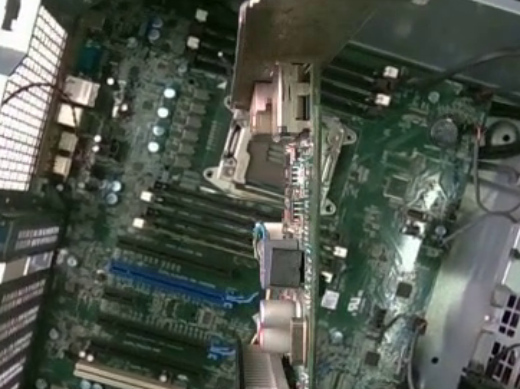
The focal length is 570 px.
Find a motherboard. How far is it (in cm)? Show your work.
Pixel: (157, 296)
Edges: (60, 183), (433, 279)
Size in the image = sqrt((433 - 60)**2 + (279 - 183)**2) = 385 px
Real size ~ 29.3 cm
Distance from the camera = focal length * real size / size in the image = 570 * 29.3 / 385 = 43.4 cm
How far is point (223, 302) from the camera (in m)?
0.429
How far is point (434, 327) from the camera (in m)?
0.451
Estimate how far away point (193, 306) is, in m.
0.436
